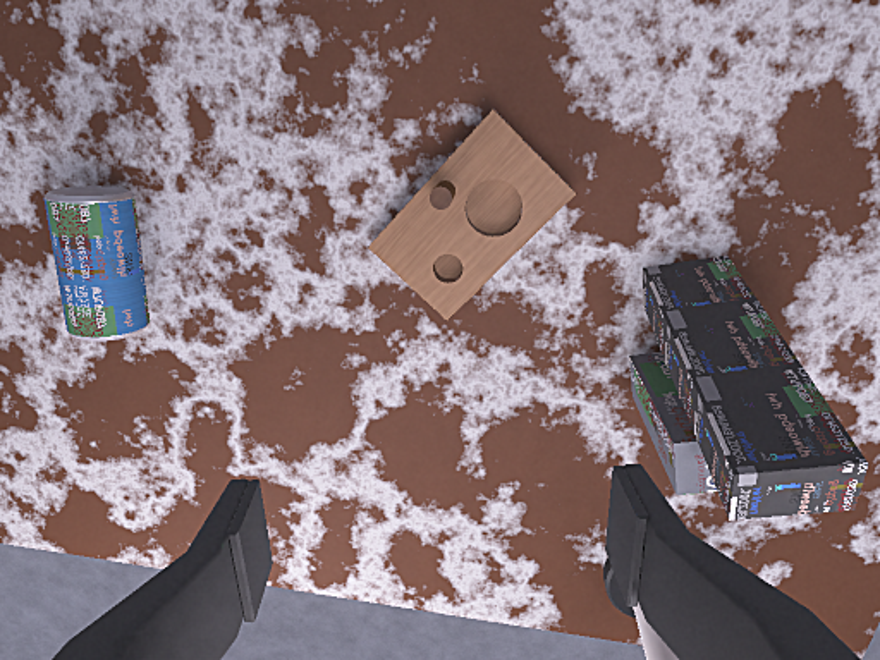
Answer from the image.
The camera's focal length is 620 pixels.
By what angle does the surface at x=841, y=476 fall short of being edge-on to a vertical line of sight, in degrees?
74

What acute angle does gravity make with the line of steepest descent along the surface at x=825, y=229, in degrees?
90

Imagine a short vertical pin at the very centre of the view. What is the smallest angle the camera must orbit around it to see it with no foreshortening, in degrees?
69

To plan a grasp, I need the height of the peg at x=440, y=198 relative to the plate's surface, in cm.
3.9

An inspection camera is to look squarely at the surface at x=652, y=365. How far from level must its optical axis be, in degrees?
0

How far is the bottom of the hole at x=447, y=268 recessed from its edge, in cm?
1.4

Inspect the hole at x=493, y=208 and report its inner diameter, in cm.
4.6

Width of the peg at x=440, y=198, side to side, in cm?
1.7

